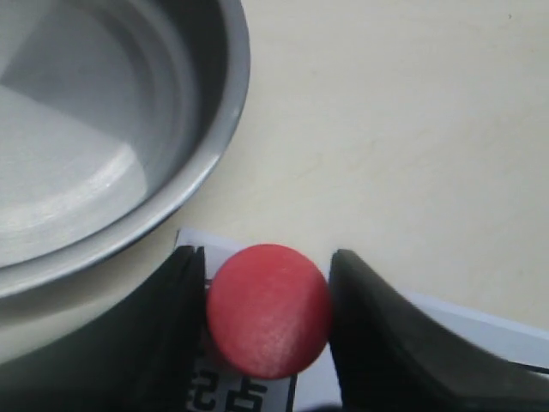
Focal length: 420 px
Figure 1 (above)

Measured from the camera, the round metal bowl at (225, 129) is 13.3 cm away.
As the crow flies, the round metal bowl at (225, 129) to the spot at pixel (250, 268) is 4.7 cm.
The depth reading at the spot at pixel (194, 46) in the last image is 17.7 cm.
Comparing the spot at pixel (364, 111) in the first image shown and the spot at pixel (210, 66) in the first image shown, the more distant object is the spot at pixel (364, 111) in the first image shown.
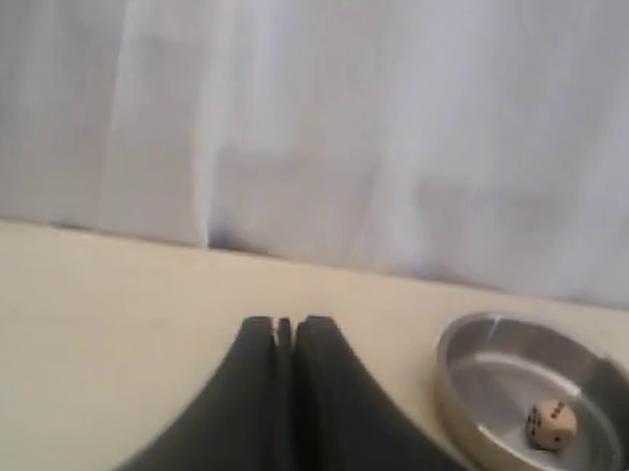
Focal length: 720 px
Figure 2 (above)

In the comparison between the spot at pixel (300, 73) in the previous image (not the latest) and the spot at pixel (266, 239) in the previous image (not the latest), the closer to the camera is the spot at pixel (266, 239) in the previous image (not the latest).
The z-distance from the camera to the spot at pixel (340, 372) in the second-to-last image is 10.5 cm.
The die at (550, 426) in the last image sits 57.2 cm from the camera.
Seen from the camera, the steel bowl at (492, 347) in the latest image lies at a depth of 66.1 cm.
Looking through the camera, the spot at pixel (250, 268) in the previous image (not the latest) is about 11.0 cm away.
